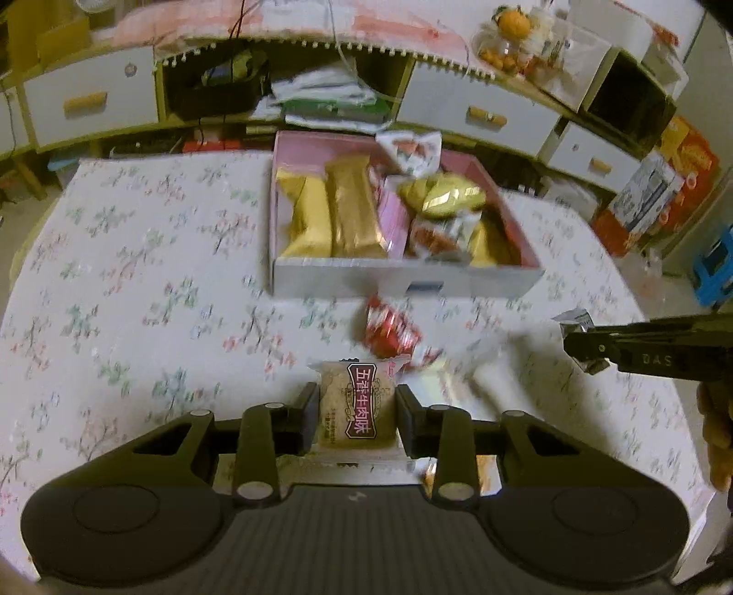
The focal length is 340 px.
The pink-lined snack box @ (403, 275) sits 10 inches from the camera.
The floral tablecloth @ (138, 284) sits 9 inches from the camera.
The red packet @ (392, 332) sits 10 inches from the camera.
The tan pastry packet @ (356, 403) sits 6 inches from the camera.
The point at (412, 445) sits 4 inches from the camera.
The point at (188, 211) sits 11 inches from the camera.
